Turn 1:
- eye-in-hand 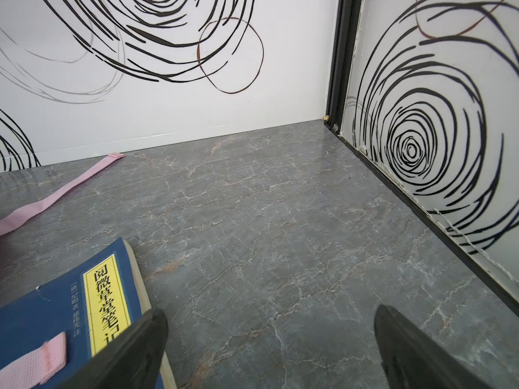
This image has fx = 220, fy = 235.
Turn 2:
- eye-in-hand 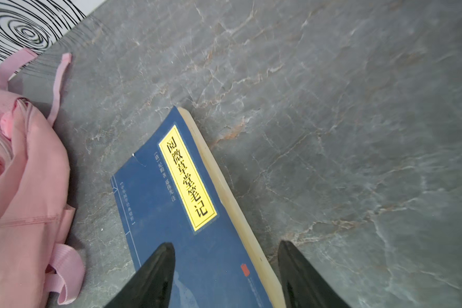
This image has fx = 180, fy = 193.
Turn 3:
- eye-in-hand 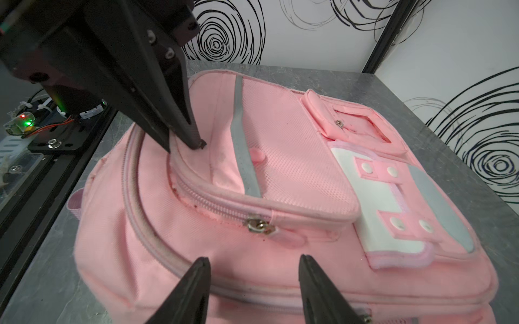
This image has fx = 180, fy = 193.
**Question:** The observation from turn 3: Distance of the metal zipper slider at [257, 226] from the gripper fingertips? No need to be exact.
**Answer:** 2 cm

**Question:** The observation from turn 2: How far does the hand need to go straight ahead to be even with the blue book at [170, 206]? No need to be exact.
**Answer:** 7 cm

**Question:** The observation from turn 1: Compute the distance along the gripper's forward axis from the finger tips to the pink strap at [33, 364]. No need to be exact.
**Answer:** 3 cm

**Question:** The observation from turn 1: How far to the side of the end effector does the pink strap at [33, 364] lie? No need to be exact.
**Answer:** 18 cm left

